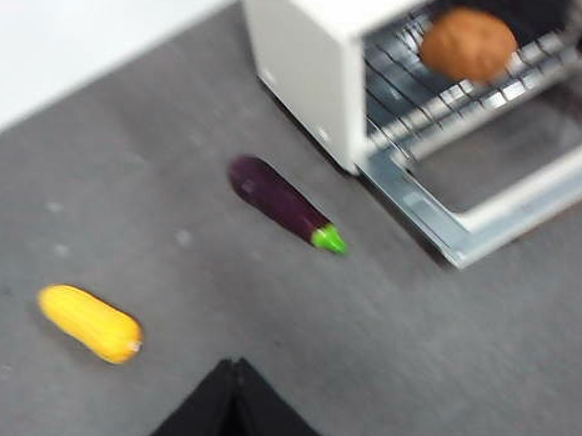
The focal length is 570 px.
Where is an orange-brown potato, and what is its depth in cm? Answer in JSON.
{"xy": [468, 45], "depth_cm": 52.6}
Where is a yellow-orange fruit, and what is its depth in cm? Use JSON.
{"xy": [88, 324], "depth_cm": 55.6}
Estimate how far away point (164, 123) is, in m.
0.738
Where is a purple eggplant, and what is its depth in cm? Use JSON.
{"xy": [285, 200], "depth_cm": 58.4}
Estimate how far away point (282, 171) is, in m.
0.649
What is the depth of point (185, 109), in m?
0.744
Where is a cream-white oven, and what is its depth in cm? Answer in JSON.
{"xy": [305, 38], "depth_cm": 50.7}
